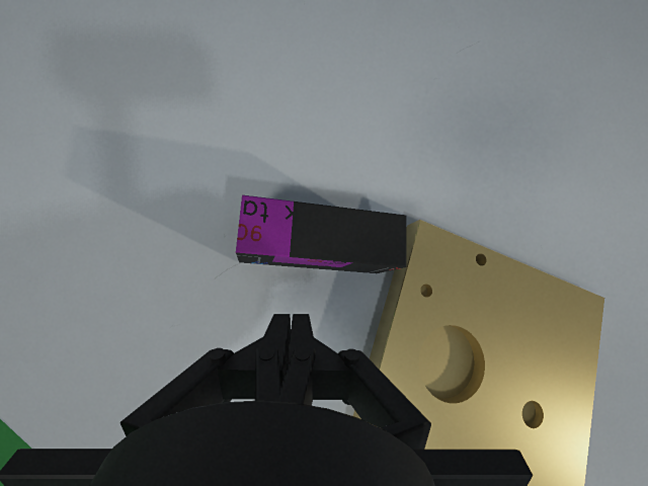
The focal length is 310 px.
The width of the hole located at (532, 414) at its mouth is 16 mm.
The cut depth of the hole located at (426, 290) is 6 mm.
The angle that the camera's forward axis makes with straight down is 16 deg.
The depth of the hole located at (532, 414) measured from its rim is 6 mm.
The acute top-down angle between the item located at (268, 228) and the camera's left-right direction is 3 deg.
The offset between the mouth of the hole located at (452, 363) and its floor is 10 mm.
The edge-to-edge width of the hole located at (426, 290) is 8 mm.
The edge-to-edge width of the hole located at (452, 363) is 46 mm.
